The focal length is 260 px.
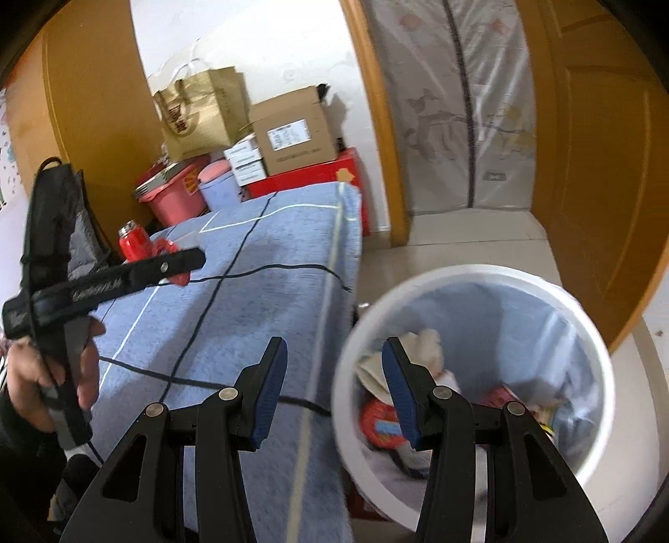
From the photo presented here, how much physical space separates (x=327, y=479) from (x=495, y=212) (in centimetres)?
147.9

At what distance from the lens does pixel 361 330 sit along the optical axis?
0.21 meters

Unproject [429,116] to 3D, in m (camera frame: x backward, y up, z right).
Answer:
(-0.967, 0.770, 0.452)

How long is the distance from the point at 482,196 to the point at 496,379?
1.27 metres

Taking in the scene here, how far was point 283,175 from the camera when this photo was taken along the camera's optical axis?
0.83m

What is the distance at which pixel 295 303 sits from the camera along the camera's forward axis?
0.27 metres

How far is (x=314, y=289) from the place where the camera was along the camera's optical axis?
28.3cm

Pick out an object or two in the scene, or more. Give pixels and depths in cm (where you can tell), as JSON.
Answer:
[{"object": "pale blue liner", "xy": [593, 355]}, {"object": "red metal-capped jar", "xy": [133, 246], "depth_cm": 48.1}]

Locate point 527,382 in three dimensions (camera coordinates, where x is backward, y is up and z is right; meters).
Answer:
(-0.213, -0.115, 0.220)

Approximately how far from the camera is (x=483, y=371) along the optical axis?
258 mm

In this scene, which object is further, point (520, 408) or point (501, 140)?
point (501, 140)

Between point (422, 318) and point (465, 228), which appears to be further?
point (465, 228)

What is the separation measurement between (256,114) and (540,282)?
34.22 inches

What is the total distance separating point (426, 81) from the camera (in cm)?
84.8

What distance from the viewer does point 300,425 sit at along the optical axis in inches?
6.72

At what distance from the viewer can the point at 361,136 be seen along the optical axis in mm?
865

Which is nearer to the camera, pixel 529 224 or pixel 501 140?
pixel 501 140

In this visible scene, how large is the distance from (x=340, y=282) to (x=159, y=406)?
0.26 meters
